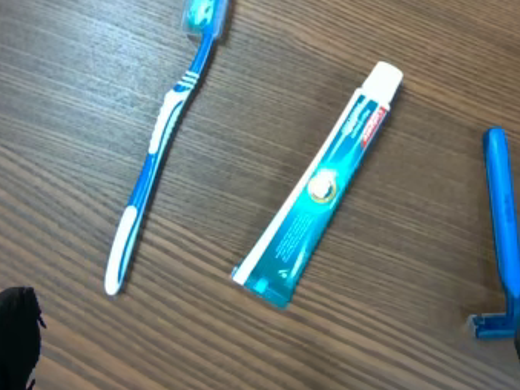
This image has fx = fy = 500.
Determine the axial distance between the fingertips and the toothpaste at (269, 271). Give it in cm. Round it.
Answer: About 14 centimetres, forward only.
